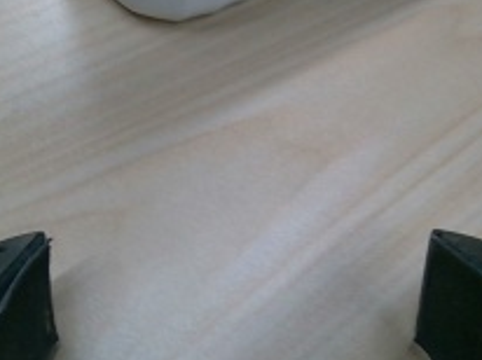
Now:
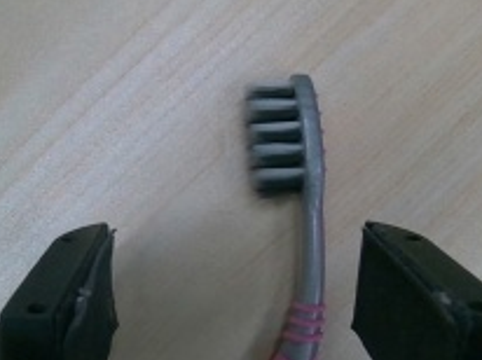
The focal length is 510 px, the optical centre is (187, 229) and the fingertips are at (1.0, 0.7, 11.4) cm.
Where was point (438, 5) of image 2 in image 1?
out of view
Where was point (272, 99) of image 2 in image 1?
out of view
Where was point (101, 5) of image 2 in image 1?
[422, 99]
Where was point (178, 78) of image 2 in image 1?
out of view
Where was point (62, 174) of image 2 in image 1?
[395, 239]
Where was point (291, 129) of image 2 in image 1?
out of view
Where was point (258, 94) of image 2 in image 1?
out of view
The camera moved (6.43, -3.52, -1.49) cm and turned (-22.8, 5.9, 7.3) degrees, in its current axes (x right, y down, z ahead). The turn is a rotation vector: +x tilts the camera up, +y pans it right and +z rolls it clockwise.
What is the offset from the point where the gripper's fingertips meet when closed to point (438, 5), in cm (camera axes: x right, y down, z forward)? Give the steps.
Same point in image 1: out of view, so can't triangulate
Depth ≈ 14.2 cm
Right of the camera = (x − centre x) × depth ÷ focal length = (438 − 187) × 14.2 ÷ 510 = 7.0 cm
Down from the camera = (y − centre y) × depth ÷ focal length = (5 − 229) × 14.2 ÷ 510 = -6.2 cm
From the fingertips = (right, down, depth) − fingertips = (7.0, -6.2, 14.2) − (1.0, 0.7, 11.4) = (6.0, -6.9, 2.8) cm
Would the fingertips close on that exact spot? no
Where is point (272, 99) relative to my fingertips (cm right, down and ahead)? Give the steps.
Same point in image 1: out of view, so can't triangulate
Depth ≈ 12.6 cm
Right of the camera = (x − centre x) × depth ÷ focal length = (272 − 187) × 12.6 ÷ 510 = 2.1 cm
Down from the camera = (y − centre y) × depth ÷ focal length = (99 − 229) × 12.6 ÷ 510 = -3.2 cm
From the fingertips = (right, down, depth) − fingertips = (2.1, -3.2, 12.6) − (1.0, 0.7, 11.4) = (1.1, -3.9, 1.2) cm
Would the fingertips close on that exact spot? no
